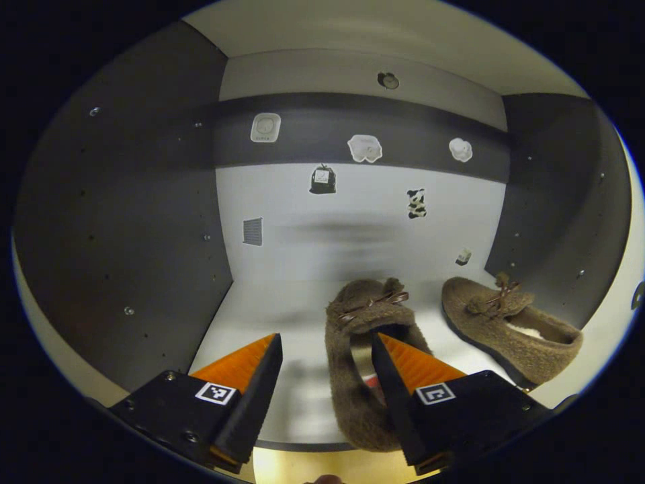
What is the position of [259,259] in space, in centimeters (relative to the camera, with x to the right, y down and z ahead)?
(-9.7, 3.1, 31.9)

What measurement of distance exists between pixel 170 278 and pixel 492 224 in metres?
0.498

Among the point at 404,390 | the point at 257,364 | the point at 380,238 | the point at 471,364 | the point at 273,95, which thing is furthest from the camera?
the point at 380,238

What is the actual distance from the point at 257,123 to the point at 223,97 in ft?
0.246

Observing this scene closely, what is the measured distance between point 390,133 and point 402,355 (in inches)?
11.36

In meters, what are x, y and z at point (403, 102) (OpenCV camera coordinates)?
(0.112, -0.224, 0.226)

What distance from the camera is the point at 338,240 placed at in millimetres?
315

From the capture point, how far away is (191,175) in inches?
7.63

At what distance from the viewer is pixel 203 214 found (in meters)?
0.230

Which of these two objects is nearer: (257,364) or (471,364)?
(257,364)

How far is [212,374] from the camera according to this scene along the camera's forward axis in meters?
0.081

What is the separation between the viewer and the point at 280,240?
308mm

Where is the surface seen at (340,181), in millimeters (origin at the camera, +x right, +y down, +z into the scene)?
(23, -92, 276)

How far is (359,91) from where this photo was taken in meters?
0.218

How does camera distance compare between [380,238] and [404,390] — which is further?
[380,238]

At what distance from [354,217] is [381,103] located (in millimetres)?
193

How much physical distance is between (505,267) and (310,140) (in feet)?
1.383

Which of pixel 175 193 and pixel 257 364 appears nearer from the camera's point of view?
pixel 257 364

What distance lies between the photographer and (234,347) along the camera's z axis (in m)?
0.206

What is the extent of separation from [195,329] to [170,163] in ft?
0.646

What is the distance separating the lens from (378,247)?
324 millimetres

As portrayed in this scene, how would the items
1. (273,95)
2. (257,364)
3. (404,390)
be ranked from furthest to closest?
(273,95), (257,364), (404,390)

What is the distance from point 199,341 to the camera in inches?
7.53
